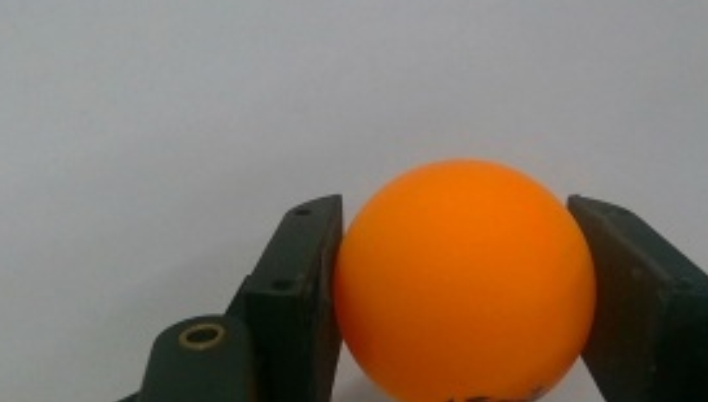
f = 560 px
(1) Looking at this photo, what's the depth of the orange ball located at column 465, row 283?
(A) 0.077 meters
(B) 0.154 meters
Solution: A
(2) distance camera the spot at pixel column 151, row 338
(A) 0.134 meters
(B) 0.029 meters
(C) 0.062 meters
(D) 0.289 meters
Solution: A
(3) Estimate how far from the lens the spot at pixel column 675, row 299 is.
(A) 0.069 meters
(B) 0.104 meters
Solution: A
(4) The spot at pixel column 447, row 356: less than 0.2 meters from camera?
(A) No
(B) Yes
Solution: B
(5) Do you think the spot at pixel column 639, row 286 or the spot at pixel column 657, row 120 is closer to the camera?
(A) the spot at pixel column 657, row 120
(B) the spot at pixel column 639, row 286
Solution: B
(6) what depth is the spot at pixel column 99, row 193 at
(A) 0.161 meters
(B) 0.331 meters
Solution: A
